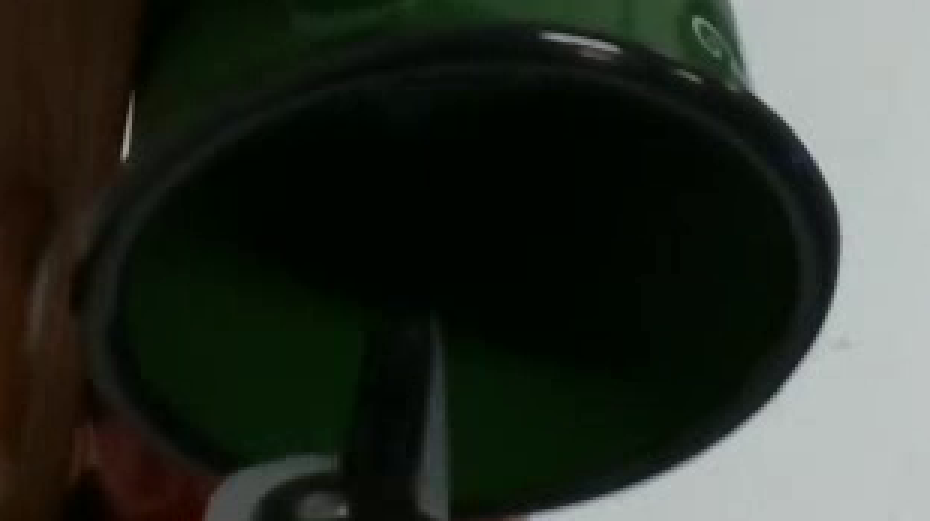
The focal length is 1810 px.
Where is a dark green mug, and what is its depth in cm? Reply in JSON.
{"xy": [443, 79], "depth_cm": 18.9}
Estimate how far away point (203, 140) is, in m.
0.193
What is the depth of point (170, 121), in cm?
20.0
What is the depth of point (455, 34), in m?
0.188
